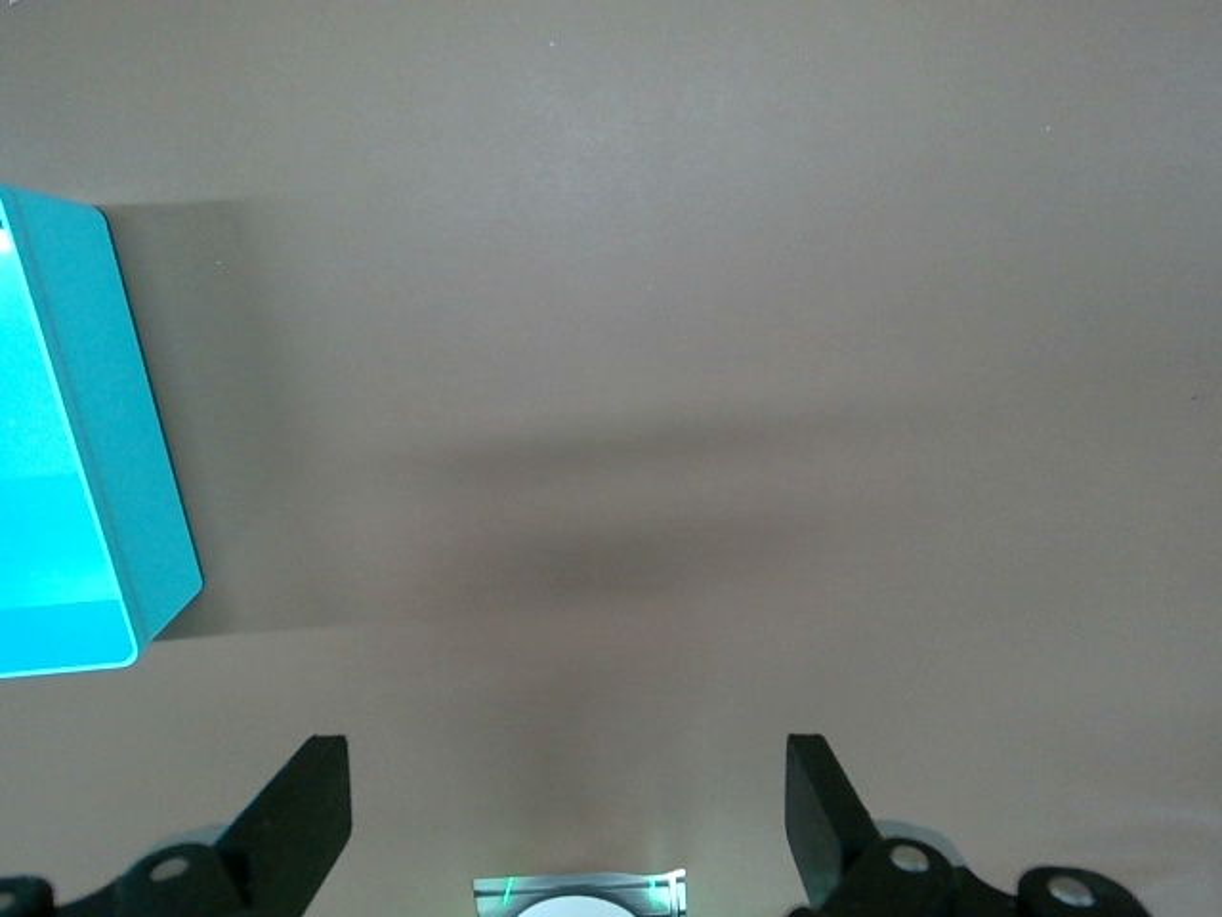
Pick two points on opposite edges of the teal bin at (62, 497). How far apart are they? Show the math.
Actual size ≈ 31.7 cm
Edge pixels: (101, 214), (101, 667)
Apparent size = 667 - 214 = 453 px
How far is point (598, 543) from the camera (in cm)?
59.0
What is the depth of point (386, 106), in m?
0.502
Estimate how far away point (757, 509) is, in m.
0.581
